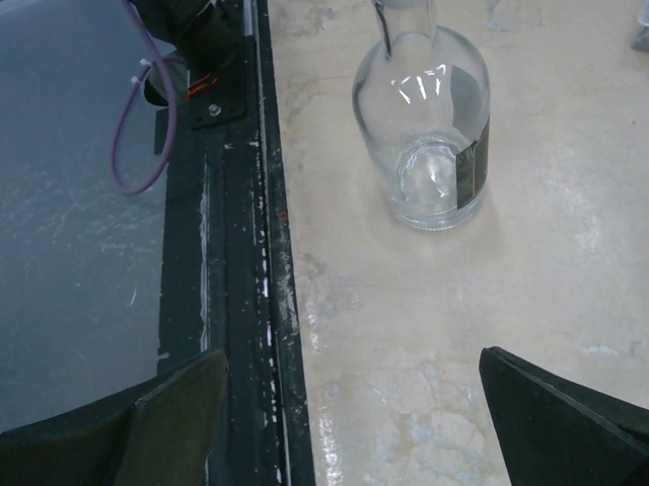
Q1. Which is closer to where the photo was taken from, pixel [206, 35] or pixel [533, 208]?
A1. pixel [533, 208]

Q2. What depth does the camera see pixel [215, 58] at? (in cm) Just the number.
A2. 52.3

Q3. How far are pixel [37, 156] and pixel [533, 208] from each other? (in cm) Just the number.
A3. 59.5

Q4. Who is nearer to the camera, pixel [103, 128] or pixel [295, 260]?
A4. pixel [295, 260]

Q5. How far does the camera sit from pixel [37, 156]? (in cm) Just the number.
A5. 58.8

Q6. Tell me how far into the scene pixel [42, 255] sits, measured from the camera. (in cm) Just the number.
A6. 51.8

